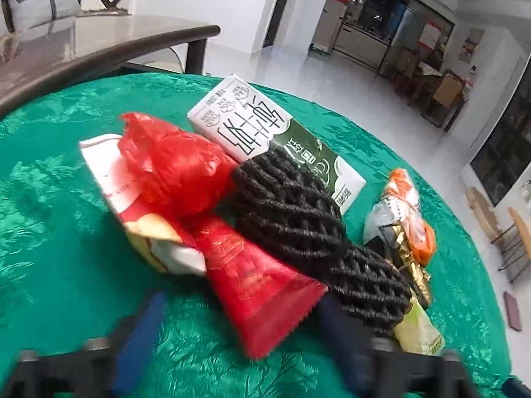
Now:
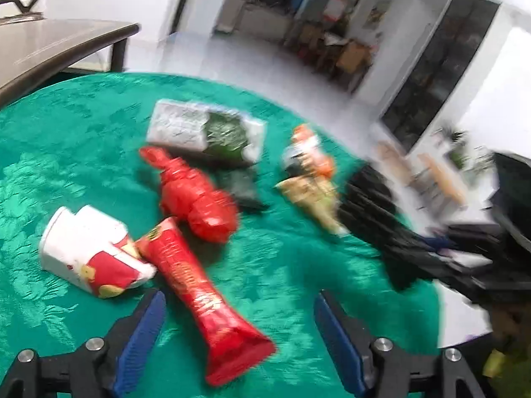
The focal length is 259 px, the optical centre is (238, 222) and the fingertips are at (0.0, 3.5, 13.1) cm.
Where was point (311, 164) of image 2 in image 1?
[408, 238]
